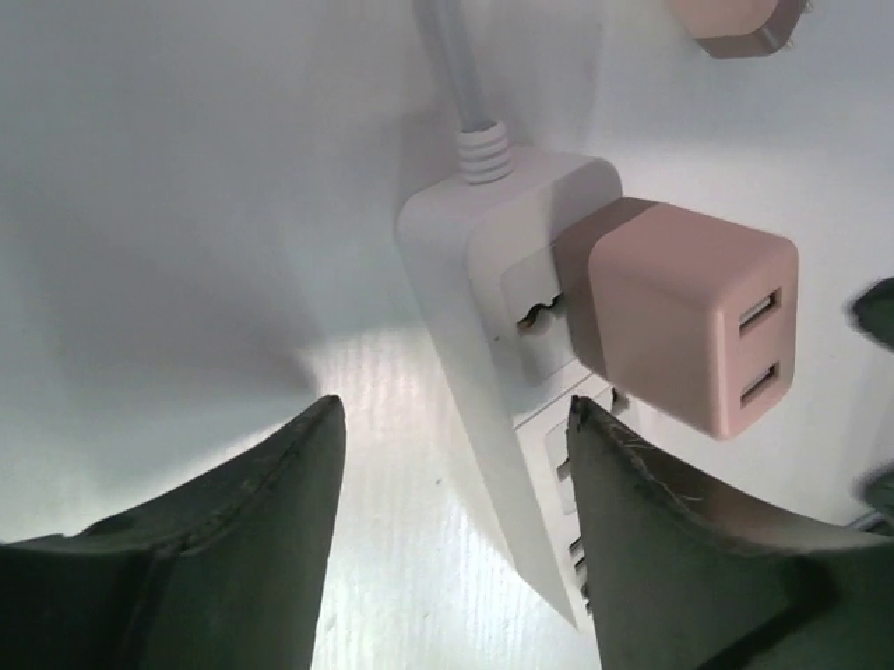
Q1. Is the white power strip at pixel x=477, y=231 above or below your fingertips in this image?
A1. Above.

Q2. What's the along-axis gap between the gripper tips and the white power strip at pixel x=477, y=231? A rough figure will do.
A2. 2 centimetres.

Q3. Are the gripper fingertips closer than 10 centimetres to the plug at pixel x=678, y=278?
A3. Yes.

